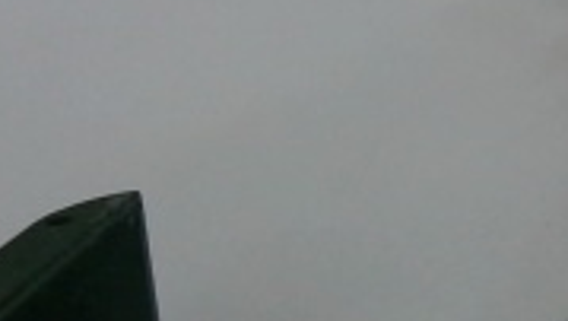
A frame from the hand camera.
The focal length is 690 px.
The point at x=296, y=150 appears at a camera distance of 28.2 centimetres.
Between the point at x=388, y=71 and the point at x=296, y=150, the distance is 6.7 centimetres.
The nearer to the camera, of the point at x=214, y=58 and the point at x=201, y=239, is the point at x=201, y=239.
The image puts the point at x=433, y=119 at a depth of 29.1 centimetres.
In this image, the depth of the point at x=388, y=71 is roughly 31.7 centimetres.
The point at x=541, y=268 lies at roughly 22.9 centimetres from the camera.
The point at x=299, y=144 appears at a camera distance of 28.4 centimetres.
